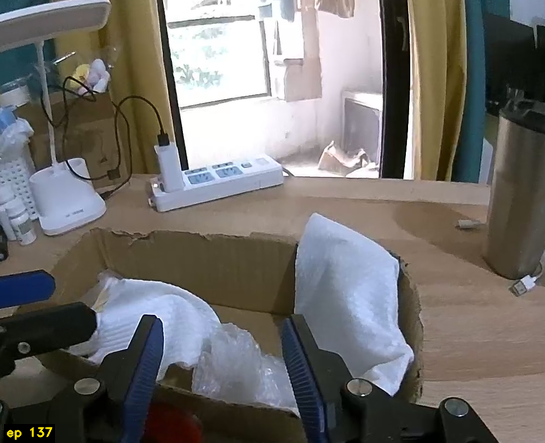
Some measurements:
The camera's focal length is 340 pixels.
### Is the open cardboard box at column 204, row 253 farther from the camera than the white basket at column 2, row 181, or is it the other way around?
the white basket

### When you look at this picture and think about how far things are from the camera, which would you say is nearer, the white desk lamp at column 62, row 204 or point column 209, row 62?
the white desk lamp at column 62, row 204

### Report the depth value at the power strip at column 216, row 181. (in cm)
45.7 centimeters

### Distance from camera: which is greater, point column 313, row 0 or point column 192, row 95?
point column 192, row 95

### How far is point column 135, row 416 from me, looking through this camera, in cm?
7.1 centimeters

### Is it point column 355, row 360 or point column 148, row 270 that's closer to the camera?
point column 355, row 360

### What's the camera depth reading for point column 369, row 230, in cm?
37.9 centimeters

